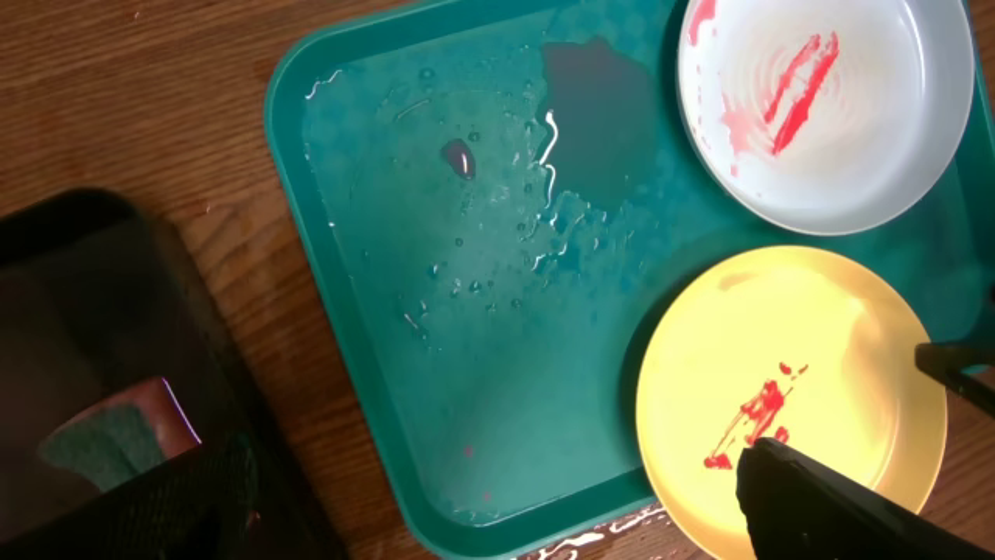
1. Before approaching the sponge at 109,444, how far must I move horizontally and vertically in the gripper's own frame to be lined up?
18.4 cm left and 10.2 cm down
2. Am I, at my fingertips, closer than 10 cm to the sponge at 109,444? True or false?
false
